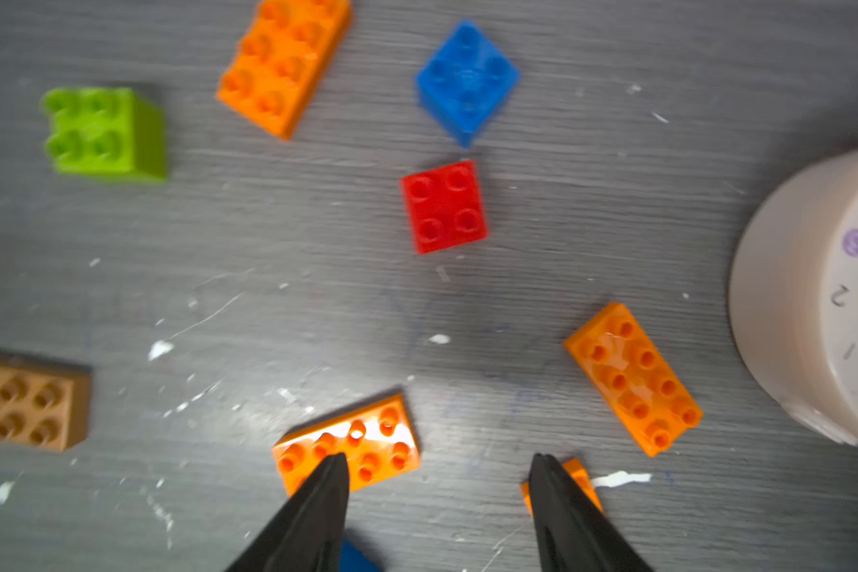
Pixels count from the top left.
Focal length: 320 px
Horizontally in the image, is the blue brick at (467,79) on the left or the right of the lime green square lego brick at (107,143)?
Right
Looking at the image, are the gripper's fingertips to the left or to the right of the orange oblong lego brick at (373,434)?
Right
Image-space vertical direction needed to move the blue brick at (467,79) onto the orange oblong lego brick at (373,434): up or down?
Down
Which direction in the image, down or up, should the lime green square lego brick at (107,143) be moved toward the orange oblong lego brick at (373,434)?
Down
